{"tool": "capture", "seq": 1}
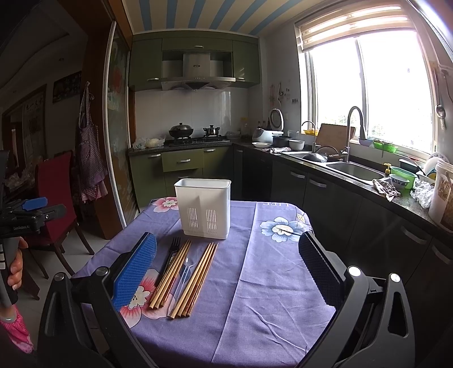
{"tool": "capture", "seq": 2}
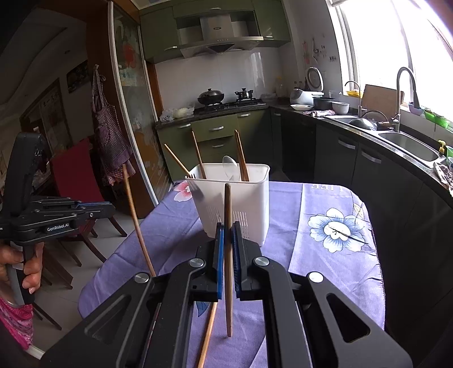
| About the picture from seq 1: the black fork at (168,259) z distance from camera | 0.4 m. |
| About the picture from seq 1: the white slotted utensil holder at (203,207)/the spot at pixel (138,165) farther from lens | The spot at pixel (138,165). |
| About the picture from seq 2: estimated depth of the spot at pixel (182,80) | 2.0 m. |
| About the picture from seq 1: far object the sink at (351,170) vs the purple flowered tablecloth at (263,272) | The sink. |
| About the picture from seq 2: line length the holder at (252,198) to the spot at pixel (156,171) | 1.6 m. |
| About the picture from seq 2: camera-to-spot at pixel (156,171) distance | 1.7 m. |
